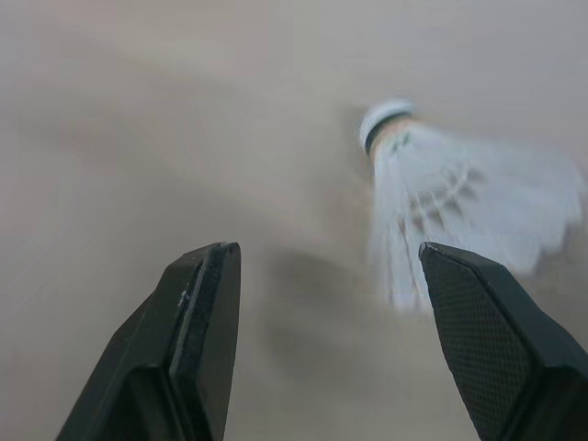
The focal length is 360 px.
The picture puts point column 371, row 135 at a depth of 15.2 cm.
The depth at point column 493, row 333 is 6.6 cm.
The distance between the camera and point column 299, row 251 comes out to 11.9 cm.
